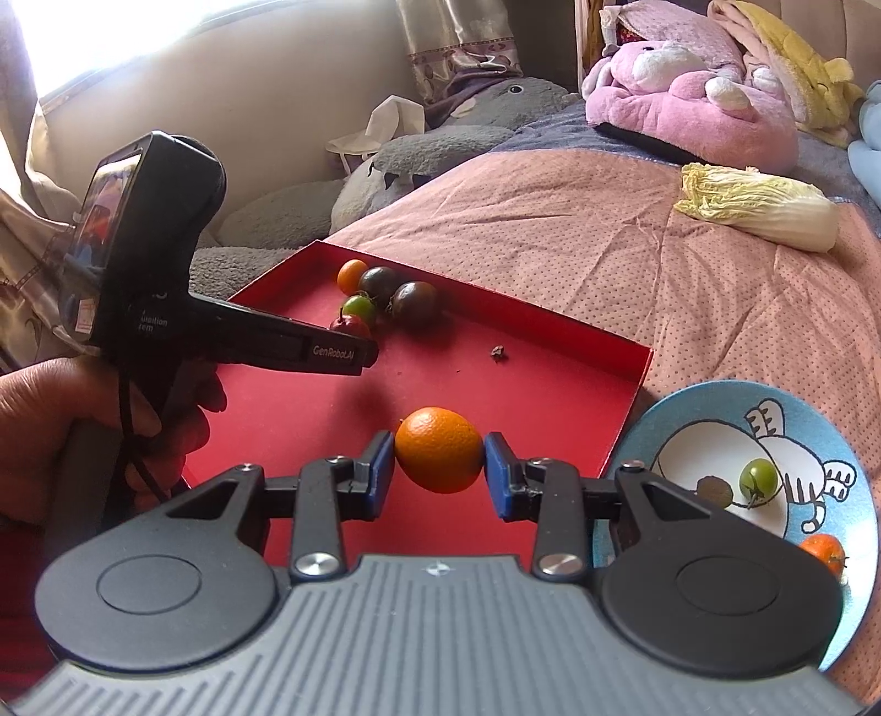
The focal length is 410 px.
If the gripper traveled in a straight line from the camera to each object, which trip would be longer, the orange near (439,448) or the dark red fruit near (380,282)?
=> the dark red fruit
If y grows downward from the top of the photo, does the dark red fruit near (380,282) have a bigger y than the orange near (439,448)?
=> no
